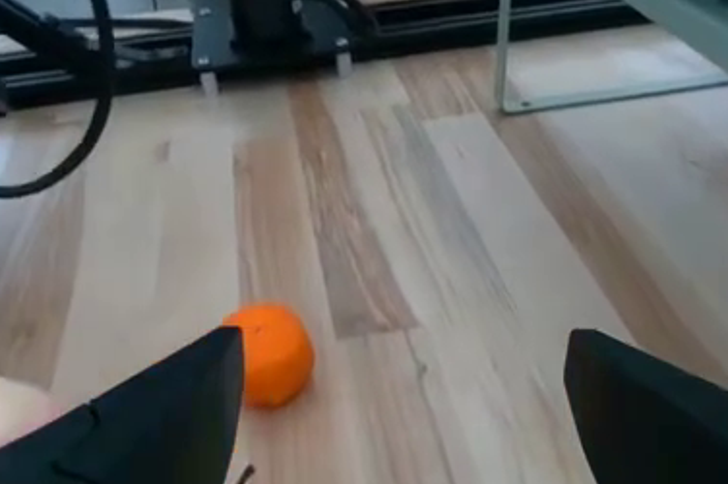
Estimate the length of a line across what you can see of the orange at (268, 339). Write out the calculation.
Actual size ≈ 4.2 cm
Edge pixels: (259, 305), (286, 402)
Apparent size = sqrt((286 - 259)^2 + (402 - 305)^2) = 101 px
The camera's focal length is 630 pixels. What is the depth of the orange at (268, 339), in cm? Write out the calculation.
Distance from the camera = focal length * actual size / apparent size = 630 * 4.2 / 101 = 26.2 cm
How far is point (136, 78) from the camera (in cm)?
49.7
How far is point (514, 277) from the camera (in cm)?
31.9
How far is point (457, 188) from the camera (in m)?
0.379
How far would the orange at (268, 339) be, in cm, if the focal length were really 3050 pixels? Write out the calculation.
Distance from the camera = focal length * actual size / apparent size = 3050 * 4.2 / 101 = 126.8 cm
